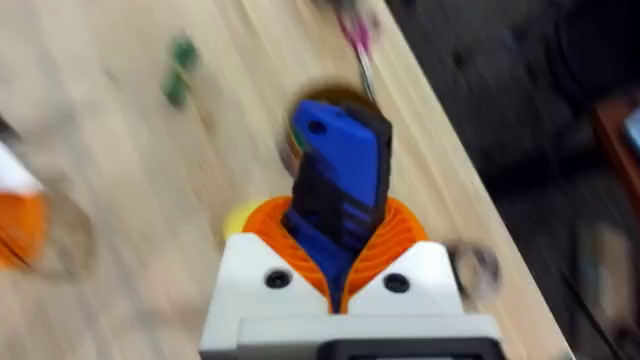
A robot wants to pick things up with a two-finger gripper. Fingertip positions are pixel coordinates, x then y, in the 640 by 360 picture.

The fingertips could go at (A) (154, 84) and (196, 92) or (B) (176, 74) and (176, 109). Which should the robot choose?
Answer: A

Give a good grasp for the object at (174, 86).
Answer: [[162, 66], [196, 77]]

